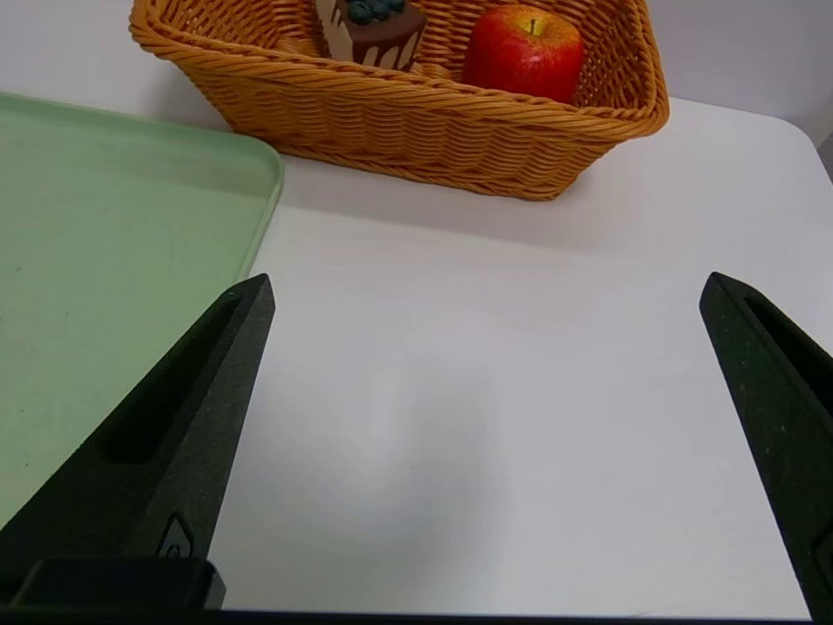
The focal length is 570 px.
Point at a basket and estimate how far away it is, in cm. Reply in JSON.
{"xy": [410, 124], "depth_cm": 32.1}
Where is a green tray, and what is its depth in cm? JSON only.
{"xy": [79, 231], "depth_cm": 30.8}
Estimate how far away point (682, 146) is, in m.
0.45
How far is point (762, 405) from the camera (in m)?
0.10
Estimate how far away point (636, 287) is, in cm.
35.0
